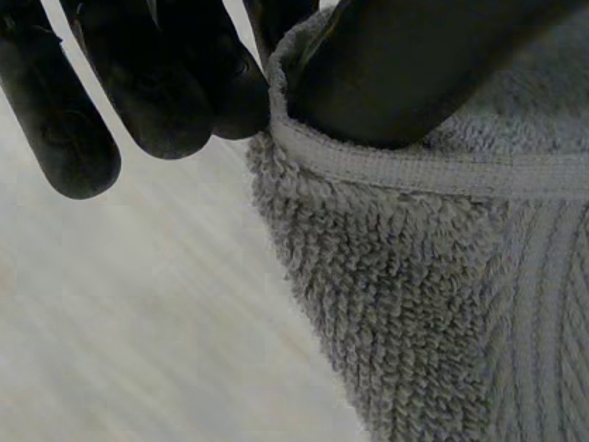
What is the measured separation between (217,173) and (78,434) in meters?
0.257

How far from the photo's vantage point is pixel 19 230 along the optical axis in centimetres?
45.3

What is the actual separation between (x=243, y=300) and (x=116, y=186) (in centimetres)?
15.7

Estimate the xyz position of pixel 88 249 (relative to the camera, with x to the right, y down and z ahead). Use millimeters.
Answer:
(-181, 25, 472)

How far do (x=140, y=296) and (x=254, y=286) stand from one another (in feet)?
0.349

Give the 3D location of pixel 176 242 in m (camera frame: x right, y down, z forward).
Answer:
(-0.109, 0.020, 0.503)

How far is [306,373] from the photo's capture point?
528mm

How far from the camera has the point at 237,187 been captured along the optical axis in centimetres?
53.6

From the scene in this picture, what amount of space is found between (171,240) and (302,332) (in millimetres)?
152

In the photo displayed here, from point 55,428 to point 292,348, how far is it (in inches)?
8.46

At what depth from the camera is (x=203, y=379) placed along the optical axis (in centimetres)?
49.0

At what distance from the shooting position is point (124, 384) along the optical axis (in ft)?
1.522

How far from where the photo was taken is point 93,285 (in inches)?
18.43

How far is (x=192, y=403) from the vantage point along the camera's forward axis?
48.3 cm

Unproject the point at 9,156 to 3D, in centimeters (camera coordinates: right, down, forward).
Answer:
(-24.9, -5.6, 46.0)

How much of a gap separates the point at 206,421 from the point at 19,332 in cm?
17.6

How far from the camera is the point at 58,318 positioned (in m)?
0.453

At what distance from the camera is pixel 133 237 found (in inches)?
19.24
